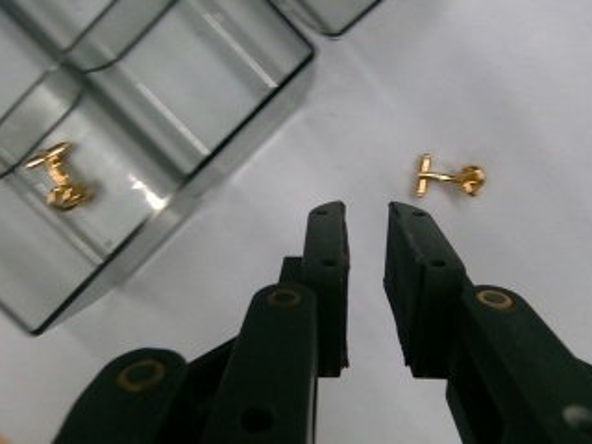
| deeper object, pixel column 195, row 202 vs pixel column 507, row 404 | pixel column 195, row 202 |
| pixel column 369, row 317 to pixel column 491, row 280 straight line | 5 cm |
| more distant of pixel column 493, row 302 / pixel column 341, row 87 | pixel column 341, row 87 |
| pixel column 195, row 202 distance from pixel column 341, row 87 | 7 cm |
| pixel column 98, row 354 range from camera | 18 cm |
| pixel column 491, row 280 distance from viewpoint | 16 cm |
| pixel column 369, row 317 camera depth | 17 cm |
